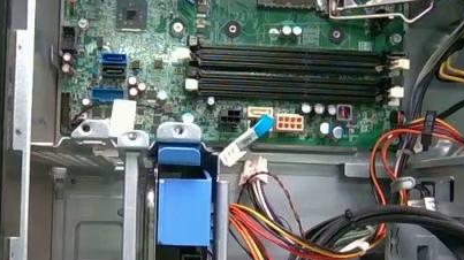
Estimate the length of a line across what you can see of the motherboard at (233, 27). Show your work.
True size ≈ 24.4 cm
Edge pixels: (62, 27), (403, 27)
Apparent size = 403 - 62 = 341 px
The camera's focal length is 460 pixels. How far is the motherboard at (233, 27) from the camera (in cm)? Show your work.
Distance = focal length * true size / apparent size = 460 * 24.4 / 341 = 32.9 cm
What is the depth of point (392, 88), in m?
0.310
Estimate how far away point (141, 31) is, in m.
0.321
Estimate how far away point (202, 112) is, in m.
0.322
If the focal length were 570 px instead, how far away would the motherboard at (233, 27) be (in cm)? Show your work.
Distance = focal length * true size / apparent size = 570 * 24.4 / 341 = 40.8 cm
